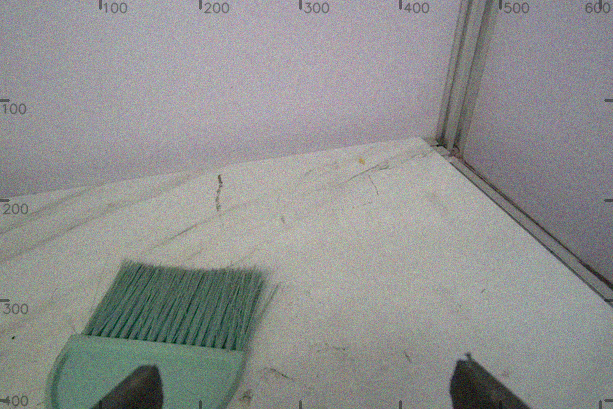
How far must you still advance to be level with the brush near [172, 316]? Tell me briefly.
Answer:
Roughly 0.107 meters ahead of the tips.
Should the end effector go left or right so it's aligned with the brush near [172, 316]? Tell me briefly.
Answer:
Left, no doubt.
